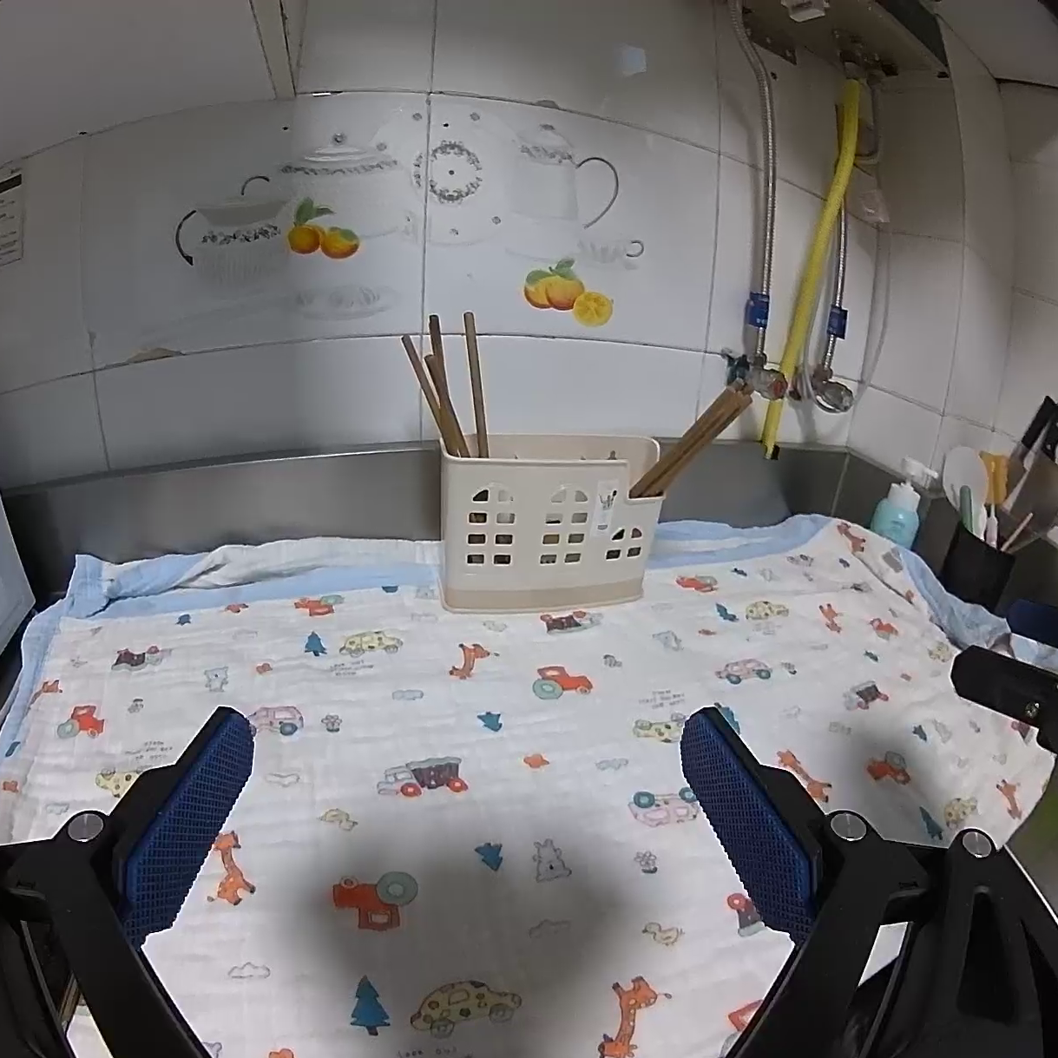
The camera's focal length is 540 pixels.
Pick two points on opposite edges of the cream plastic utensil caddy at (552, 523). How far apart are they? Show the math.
Actual span ≈ 15.6 cm
Opposite edges: (552, 436), (552, 610)
Span in the image = 610 - 436 = 174 px
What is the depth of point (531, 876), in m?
0.255
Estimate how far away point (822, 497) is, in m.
0.676
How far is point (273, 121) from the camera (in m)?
0.336
